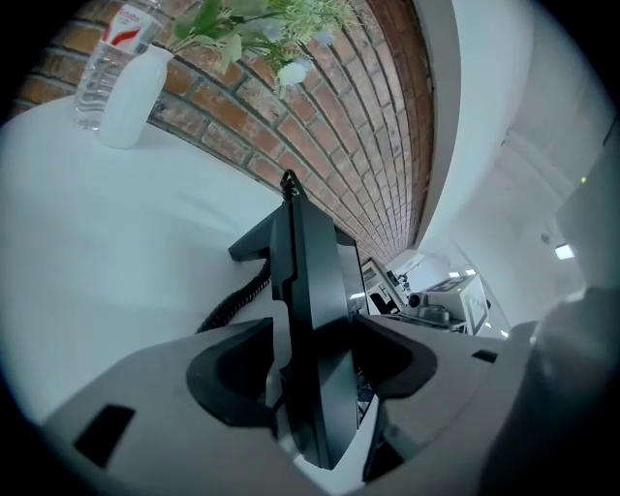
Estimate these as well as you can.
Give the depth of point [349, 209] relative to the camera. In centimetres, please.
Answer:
About 68.1 cm
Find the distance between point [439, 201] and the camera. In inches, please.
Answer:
About 32.4 in
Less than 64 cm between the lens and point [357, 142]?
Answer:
Yes
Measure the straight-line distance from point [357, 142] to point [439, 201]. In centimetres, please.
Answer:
About 86.7 cm
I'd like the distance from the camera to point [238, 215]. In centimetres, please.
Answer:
About 21.8 cm
